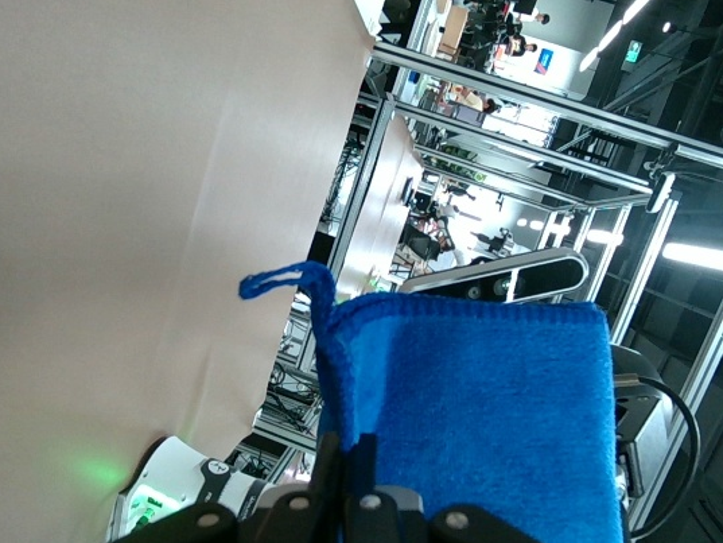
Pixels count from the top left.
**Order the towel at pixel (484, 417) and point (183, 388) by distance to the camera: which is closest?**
The towel at pixel (484, 417)

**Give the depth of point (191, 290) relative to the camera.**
Roughly 86.4 cm

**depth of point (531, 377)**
Roughly 19.5 cm

